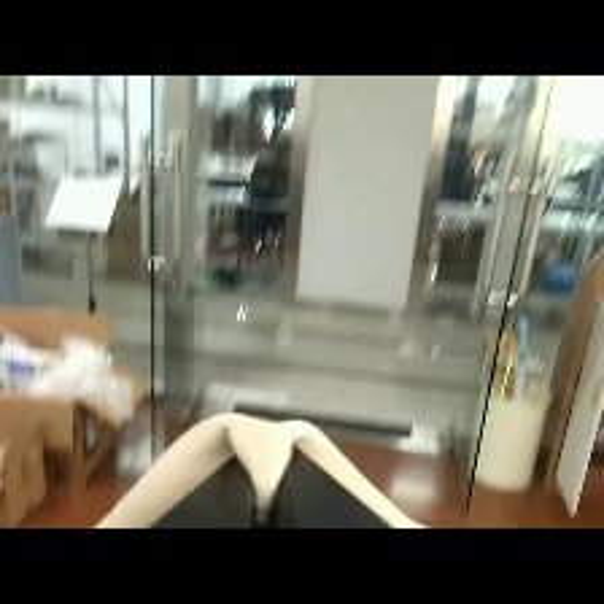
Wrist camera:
How far off is pixel <117, 416> from whoever took this picture? (Unit: cm)
Answer:
248
How far is pixel <141, 438> from where the picture was taken? (Unit: cm)
Answer:
280
If you measured straight from pixel <322, 327> to pixel <260, 335> with a ruler, what would you get? (Unit: cm)
Answer:
36
What's the z-distance of pixel <322, 327> from the camera? (Unit: cm)
Answer:
337
how far is it pixel <141, 438> to pixel <292, 351>
(Unit: cm)
Answer:
104
Given pixel <98, 432> and pixel <292, 351>, return the one farther from the camera.
Answer:
pixel <292, 351>
